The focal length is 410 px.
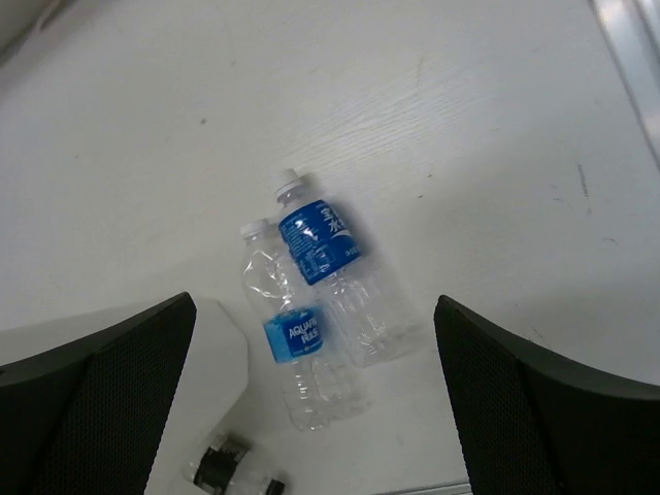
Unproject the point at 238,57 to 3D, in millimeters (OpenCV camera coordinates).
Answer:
(-99, -211, 431)

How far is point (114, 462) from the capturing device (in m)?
0.096

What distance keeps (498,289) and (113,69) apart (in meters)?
0.506

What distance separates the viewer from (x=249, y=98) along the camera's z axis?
43.5 centimetres

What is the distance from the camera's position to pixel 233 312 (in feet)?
1.607

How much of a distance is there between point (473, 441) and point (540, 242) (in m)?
0.309

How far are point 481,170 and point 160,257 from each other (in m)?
0.391

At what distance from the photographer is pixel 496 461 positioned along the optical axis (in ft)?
0.303

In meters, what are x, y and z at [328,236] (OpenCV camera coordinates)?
(-0.002, -0.016, 0.377)

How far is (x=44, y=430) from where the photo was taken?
73 mm

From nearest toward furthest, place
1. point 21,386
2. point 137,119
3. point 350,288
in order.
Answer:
point 21,386
point 350,288
point 137,119

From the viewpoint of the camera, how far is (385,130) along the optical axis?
39.5cm

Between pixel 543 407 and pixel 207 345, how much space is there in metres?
0.409

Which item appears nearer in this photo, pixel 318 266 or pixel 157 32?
pixel 318 266

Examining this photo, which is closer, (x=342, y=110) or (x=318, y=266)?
(x=318, y=266)

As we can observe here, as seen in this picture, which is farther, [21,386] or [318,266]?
[318,266]

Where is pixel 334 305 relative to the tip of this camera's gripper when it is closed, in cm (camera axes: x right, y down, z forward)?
(1.1, 4.1, 29.5)

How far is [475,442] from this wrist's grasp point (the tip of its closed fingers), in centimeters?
7.1

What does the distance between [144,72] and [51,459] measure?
0.499m

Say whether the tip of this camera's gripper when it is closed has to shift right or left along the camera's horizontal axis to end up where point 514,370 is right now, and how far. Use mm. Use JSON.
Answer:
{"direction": "right", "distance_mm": 44}

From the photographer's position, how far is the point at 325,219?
380 millimetres

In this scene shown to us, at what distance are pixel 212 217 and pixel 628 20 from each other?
1.419 feet

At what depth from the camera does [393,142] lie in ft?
1.296

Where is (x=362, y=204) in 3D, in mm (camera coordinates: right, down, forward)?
(33, -50, 415)

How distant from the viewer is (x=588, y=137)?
342 mm

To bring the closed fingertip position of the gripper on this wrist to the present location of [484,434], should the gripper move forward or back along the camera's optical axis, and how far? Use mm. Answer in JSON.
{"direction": "back", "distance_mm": 50}

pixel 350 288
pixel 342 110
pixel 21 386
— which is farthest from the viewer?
pixel 350 288
